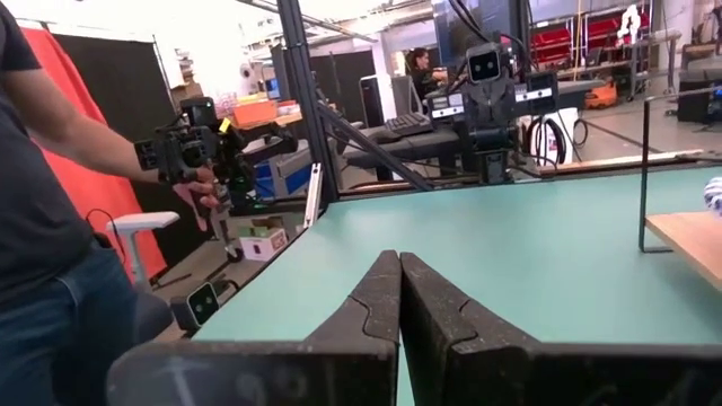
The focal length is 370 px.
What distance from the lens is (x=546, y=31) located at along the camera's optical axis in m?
4.836

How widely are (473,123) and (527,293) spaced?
0.276 m

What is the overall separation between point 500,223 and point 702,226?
0.832ft

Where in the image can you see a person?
(46,226)

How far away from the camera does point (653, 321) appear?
1.107 ft

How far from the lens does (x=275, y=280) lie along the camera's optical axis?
554 mm

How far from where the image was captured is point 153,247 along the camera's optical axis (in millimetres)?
3101

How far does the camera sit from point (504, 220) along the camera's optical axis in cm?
61.0

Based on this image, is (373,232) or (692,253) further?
(373,232)

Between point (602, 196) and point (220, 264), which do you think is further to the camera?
point (220, 264)

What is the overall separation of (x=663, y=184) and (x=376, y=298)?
0.754 meters

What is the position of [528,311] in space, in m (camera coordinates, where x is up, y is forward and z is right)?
(-0.113, 0.382, 0.174)

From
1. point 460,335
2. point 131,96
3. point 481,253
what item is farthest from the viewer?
point 131,96

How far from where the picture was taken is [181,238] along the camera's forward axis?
3.373 metres

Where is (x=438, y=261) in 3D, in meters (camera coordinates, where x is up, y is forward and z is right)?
(-0.081, 0.521, 0.107)

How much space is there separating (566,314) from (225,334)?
384 millimetres

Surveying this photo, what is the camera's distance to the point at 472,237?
1.879 feet

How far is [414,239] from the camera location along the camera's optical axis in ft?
1.972
